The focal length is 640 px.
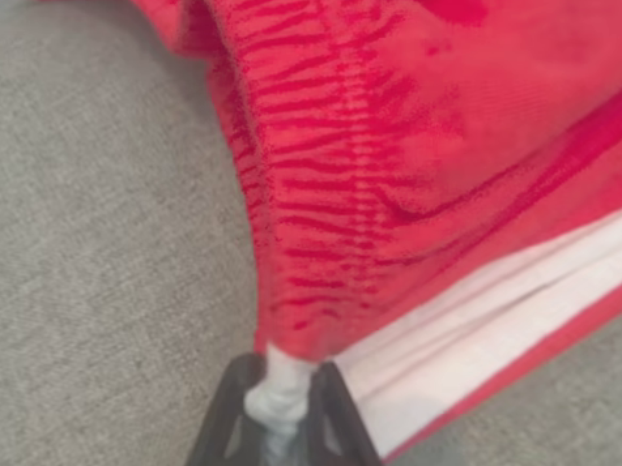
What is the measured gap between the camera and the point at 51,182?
15.0 cm

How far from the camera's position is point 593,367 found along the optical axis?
4.67 inches

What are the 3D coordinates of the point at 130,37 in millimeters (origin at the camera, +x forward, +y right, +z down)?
(175, -48, -52)

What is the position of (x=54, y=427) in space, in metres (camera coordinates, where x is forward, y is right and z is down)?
(0.119, -0.049, 0.037)

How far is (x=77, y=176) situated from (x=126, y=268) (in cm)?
2.9

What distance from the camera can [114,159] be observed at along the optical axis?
0.152 m

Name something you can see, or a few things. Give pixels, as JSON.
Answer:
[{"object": "garment", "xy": [531, 51]}]

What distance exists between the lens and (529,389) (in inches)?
4.61

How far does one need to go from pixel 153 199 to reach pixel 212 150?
0.70 inches

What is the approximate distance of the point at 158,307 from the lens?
0.131 meters

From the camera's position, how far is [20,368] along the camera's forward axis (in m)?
0.126

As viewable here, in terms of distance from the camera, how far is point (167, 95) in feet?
0.529

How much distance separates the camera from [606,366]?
0.119m

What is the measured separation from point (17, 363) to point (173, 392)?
0.033 metres

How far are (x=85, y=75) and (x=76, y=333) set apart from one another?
0.241ft
